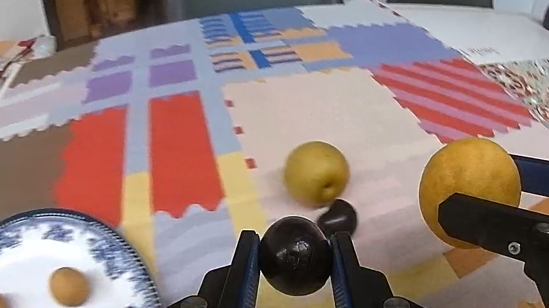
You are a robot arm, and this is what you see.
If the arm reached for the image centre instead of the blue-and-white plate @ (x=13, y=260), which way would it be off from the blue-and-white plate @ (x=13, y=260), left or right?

Right.

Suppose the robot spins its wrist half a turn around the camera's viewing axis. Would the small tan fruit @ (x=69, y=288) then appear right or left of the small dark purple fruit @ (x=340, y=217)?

Right.

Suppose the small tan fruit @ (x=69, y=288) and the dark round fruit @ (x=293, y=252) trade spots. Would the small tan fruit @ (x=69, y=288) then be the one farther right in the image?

Yes.

